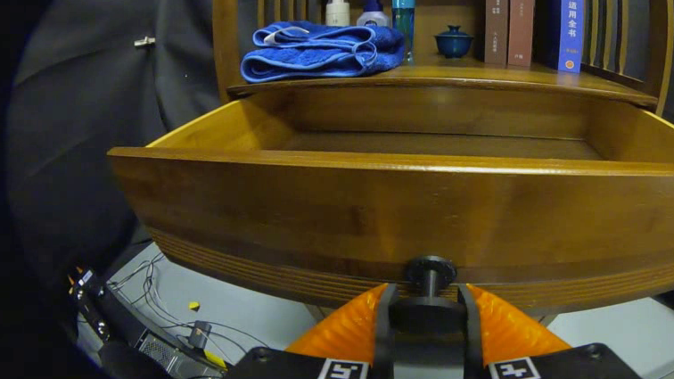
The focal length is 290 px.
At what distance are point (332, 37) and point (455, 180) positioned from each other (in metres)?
0.28

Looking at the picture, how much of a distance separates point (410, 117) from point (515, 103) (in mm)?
149

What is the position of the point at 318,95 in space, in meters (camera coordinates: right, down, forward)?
(-0.034, -0.158, 0.421)

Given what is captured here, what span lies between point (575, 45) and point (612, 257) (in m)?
0.39

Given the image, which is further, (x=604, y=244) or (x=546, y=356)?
(x=604, y=244)

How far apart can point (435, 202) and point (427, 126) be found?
0.29 meters

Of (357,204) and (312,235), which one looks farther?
(312,235)

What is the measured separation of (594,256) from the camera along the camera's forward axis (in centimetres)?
11.2

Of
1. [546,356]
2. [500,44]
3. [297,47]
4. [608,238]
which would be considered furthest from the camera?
[500,44]

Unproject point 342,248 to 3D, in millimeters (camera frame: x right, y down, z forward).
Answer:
(2, 37, 160)

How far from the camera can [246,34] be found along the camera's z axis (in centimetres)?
87.5

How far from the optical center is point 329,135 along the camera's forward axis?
43.5 centimetres

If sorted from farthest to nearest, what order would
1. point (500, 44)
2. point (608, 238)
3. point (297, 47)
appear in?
1. point (500, 44)
2. point (297, 47)
3. point (608, 238)

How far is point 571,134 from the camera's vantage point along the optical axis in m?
0.31

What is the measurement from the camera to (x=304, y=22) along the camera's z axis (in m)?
0.36

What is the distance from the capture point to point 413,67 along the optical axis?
333mm

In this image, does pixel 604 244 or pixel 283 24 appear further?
pixel 283 24

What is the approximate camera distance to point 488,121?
34.8 centimetres

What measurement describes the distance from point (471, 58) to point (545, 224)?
43.9 cm

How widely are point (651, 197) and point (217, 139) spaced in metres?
0.38

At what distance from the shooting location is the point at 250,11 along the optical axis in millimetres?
829

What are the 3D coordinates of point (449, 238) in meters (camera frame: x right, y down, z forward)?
(0.054, 0.028, 0.133)

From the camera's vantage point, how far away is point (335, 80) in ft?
0.92
